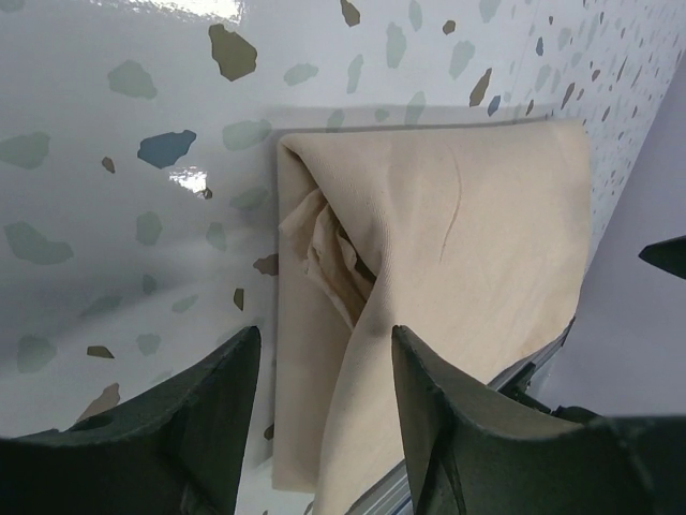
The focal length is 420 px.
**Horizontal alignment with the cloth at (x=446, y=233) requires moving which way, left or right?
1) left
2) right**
2)

